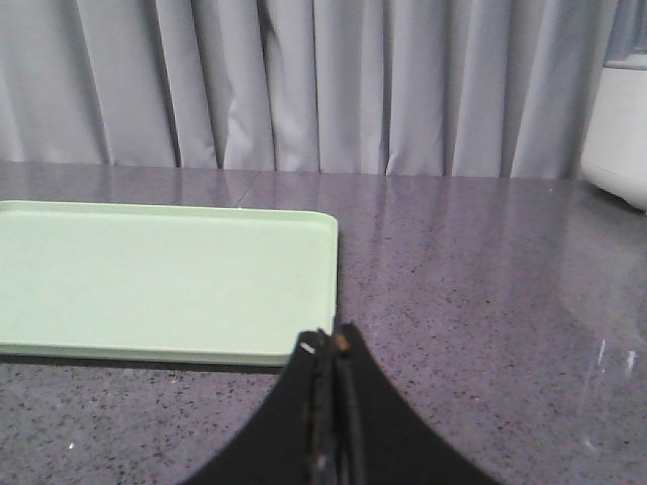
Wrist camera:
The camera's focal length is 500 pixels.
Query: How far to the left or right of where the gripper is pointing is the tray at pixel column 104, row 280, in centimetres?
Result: 17.2 centimetres to the left.
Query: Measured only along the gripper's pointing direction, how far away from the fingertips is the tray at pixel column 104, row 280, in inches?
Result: About 9.8 inches.
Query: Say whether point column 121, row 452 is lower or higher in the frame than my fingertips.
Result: Lower.
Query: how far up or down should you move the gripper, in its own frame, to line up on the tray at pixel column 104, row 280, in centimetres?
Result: 10.1 centimetres down.
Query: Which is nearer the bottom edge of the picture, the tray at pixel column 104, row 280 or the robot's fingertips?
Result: The robot's fingertips.
